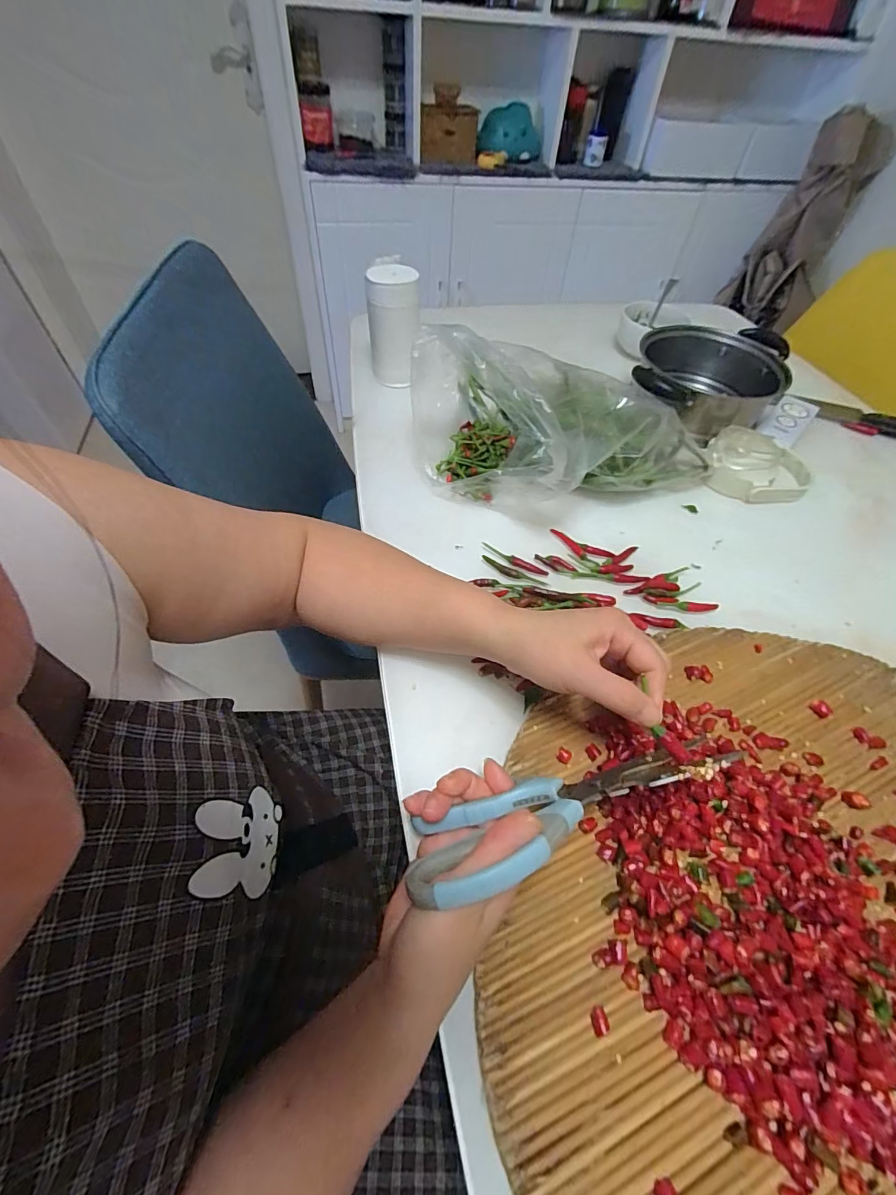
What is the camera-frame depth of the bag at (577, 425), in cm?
53.5
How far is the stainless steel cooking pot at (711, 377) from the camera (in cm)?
65.2
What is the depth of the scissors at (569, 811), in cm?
27.7
